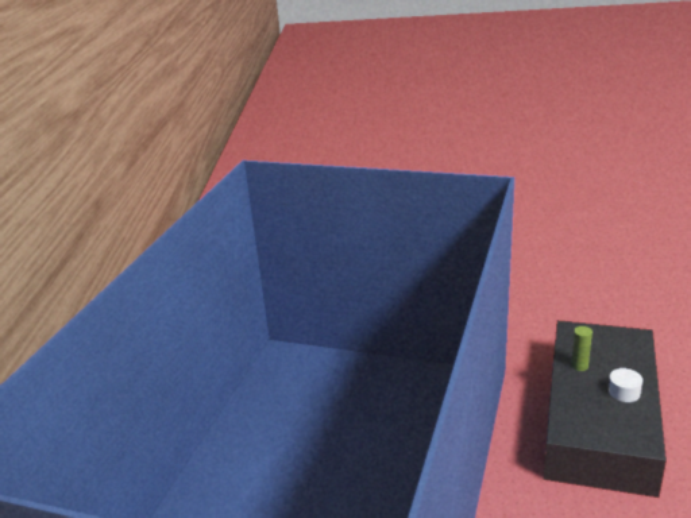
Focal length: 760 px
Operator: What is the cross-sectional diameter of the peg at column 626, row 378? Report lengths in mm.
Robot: 18
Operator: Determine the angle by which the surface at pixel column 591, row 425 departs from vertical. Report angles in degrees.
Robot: 90
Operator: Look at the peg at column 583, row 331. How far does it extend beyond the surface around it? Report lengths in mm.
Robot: 28
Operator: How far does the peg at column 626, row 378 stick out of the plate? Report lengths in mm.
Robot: 11
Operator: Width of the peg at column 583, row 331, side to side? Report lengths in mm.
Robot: 11
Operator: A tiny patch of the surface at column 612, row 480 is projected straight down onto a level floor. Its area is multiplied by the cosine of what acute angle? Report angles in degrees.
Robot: 90
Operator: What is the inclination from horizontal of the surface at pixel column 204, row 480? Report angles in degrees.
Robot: 0
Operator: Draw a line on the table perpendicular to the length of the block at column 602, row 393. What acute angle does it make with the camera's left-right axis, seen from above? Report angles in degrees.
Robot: 18
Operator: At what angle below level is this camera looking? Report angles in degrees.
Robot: 30
